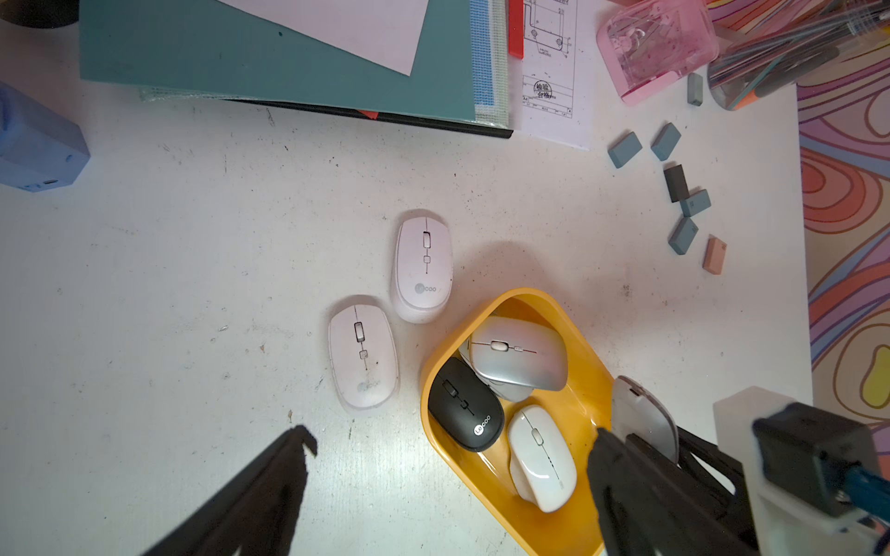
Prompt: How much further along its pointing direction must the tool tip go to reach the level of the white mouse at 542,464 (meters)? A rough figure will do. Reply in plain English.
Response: Approximately 0.14 m.

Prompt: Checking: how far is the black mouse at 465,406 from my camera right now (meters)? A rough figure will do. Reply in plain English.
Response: That's 0.30 m.

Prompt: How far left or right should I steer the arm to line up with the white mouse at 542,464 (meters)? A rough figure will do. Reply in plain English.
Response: Just about 0.10 m right.

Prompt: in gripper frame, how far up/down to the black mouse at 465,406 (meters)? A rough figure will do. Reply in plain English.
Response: Move 0.16 m down.

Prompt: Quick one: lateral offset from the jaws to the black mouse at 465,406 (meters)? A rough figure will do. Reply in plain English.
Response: It comes to 0.02 m right.

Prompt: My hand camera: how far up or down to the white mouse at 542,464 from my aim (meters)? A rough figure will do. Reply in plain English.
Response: 0.22 m down in the wrist view.

